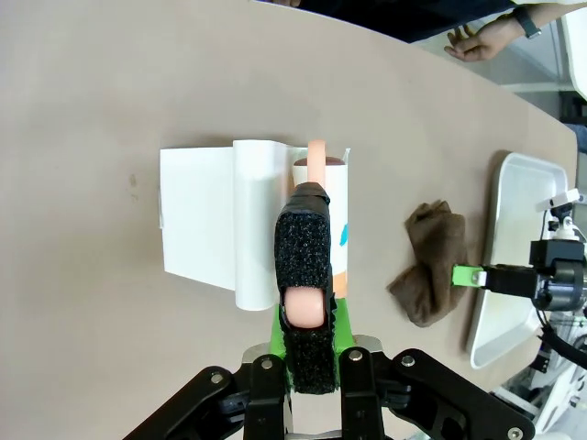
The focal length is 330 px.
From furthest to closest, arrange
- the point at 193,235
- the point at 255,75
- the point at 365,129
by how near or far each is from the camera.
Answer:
the point at 365,129
the point at 255,75
the point at 193,235

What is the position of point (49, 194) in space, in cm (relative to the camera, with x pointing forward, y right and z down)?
(21.5, -20.4, -3.5)

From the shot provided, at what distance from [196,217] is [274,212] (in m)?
0.069

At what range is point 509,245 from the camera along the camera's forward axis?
0.498 m

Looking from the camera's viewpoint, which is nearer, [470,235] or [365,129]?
[365,129]

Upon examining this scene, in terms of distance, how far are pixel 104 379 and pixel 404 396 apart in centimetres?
29.1

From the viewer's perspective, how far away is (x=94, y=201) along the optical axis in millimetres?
233

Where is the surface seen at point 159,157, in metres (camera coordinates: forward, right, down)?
(0.250, -0.116, -0.066)

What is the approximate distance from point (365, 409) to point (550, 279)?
1.059 ft

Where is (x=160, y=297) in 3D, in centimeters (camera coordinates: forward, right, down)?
(27.4, -12.5, 5.4)

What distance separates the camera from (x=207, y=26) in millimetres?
239

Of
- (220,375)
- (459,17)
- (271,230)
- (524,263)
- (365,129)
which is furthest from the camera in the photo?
(524,263)

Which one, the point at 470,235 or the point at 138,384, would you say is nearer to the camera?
the point at 138,384

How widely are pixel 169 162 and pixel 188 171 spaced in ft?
0.079

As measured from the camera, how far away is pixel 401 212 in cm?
37.0

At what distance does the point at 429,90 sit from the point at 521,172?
264mm

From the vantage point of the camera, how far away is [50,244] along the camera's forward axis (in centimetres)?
22.2

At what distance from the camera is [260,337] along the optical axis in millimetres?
326

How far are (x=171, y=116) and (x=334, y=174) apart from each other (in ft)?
0.484

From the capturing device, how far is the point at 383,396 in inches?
4.05

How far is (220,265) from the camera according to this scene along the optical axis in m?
0.233

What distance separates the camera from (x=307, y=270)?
0.377 feet
